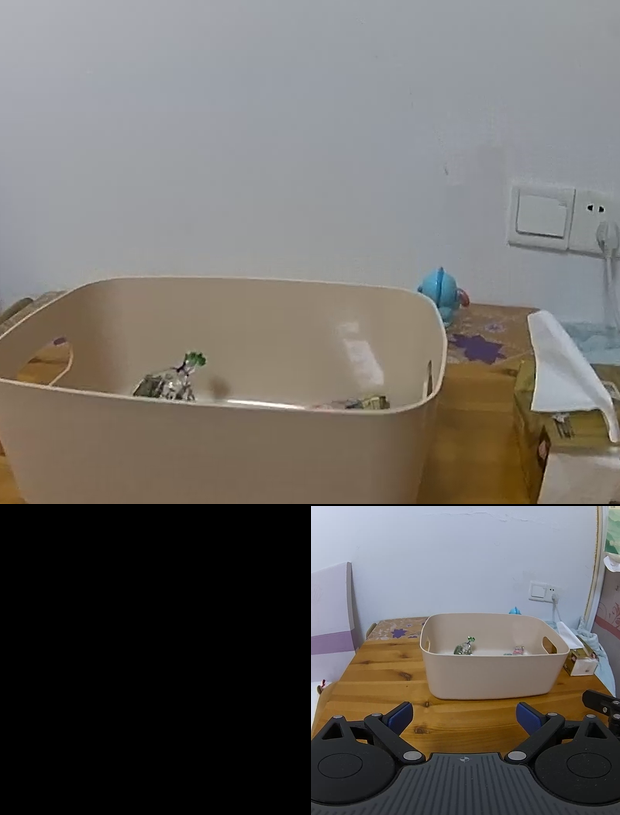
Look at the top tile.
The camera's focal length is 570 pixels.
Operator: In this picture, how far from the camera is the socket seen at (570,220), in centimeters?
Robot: That's 73.4 centimeters.
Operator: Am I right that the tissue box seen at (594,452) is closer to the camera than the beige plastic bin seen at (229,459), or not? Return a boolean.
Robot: false
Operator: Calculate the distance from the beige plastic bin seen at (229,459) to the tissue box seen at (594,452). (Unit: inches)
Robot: About 9.3 inches, straight-line.
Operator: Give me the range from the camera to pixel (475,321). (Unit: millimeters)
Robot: Roughly 714 millimeters.
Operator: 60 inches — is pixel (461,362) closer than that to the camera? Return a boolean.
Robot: true
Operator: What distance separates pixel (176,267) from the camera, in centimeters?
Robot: Roughly 81.9 centimeters from the viewpoint.
